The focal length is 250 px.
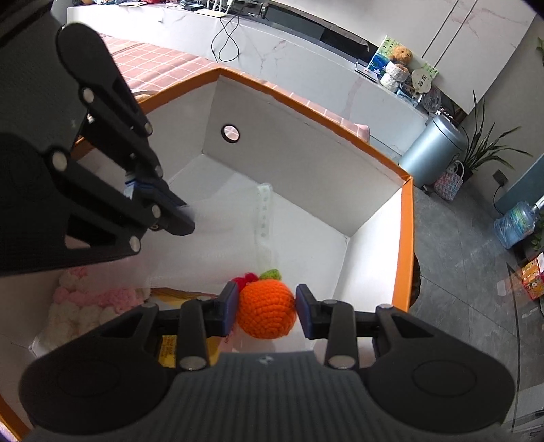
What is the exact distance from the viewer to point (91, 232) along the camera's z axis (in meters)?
0.105

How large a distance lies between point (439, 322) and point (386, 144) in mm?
1031

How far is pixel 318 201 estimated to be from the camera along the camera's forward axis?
0.938 ft

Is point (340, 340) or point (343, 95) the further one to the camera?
point (343, 95)

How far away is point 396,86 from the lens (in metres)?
1.144

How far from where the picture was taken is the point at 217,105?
9.82 inches

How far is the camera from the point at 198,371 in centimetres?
5.9

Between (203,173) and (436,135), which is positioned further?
(436,135)

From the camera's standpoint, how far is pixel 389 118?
4.017 ft

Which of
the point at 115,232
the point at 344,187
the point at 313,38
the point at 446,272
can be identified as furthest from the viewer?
the point at 313,38

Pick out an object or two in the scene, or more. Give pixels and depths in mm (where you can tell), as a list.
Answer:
- orange crochet ball (266, 313): 128 mm
- orange-rimmed box (405, 238)

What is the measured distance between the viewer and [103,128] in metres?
0.117

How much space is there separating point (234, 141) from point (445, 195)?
1.486 meters

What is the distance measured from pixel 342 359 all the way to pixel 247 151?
251 millimetres

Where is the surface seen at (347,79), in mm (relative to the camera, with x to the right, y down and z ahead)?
(420, -804, 1151)

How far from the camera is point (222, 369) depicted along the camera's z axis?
6.0 cm

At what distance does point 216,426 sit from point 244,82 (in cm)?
26.1

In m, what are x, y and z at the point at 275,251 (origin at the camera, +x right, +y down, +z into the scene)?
(0.007, 0.023, 0.261)
